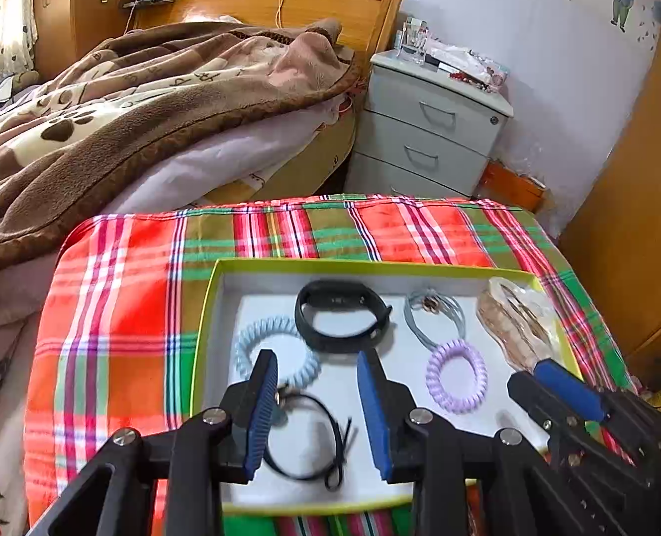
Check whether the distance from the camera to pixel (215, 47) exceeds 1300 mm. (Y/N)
N
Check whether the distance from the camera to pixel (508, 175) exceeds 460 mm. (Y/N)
Y
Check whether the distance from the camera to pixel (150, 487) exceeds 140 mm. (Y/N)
N
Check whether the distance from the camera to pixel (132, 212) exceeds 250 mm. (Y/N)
Y
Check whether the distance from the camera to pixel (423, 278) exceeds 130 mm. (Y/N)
Y
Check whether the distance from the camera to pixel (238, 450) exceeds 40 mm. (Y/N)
Y
